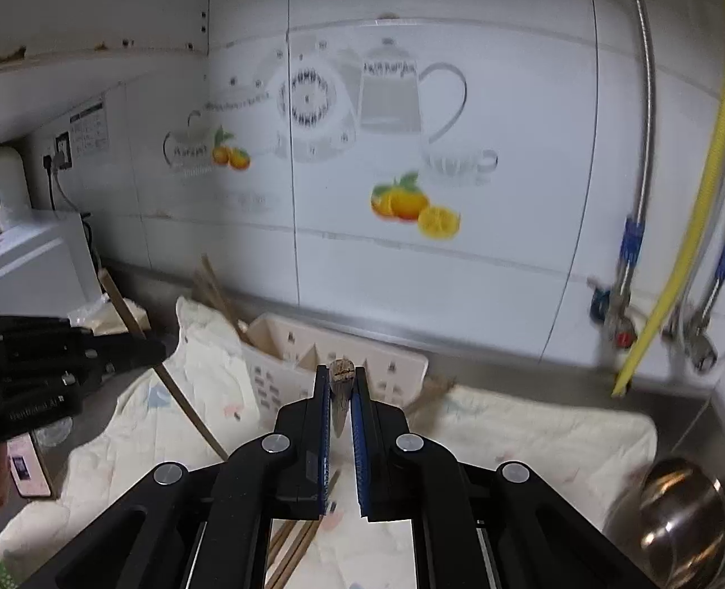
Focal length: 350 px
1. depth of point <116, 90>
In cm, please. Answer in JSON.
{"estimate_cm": 40.4}
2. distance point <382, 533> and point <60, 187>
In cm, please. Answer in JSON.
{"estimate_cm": 95.6}
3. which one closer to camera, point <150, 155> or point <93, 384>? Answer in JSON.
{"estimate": "point <93, 384>"}
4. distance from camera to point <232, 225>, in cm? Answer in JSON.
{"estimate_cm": 45.2}
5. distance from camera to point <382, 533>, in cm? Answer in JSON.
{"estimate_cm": 29.7}
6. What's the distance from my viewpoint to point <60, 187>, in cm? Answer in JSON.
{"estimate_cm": 57.6}
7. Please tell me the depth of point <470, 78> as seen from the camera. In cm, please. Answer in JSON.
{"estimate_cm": 27.5}
